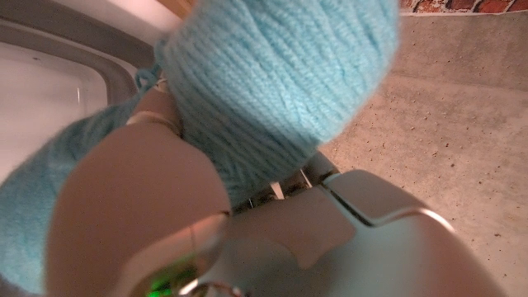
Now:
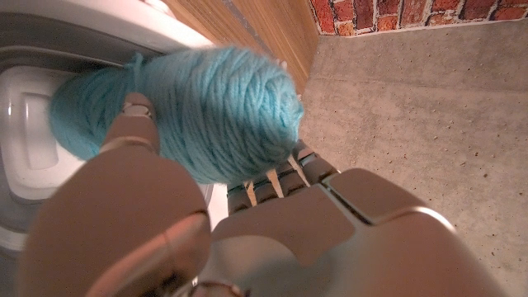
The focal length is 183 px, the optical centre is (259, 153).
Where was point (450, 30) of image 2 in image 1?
[436, 19]
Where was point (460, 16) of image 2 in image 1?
[447, 5]
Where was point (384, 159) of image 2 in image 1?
[364, 147]
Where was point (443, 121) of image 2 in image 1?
[421, 112]
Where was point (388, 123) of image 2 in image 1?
[371, 111]
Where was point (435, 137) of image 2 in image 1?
[412, 127]
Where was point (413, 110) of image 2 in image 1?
[395, 100]
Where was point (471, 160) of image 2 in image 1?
[442, 151]
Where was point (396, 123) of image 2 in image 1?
[378, 112]
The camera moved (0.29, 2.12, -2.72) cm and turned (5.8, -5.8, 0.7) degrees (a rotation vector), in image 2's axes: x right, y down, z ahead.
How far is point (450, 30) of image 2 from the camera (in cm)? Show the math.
In image 1: (436, 19)
Lens distortion: small, but non-square pixels can throw off triangulation
Depth ≈ 57.2 cm
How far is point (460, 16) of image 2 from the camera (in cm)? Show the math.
In image 1: (447, 5)
Lens distortion: small, but non-square pixels can throw off triangulation
Depth ≈ 53.7 cm
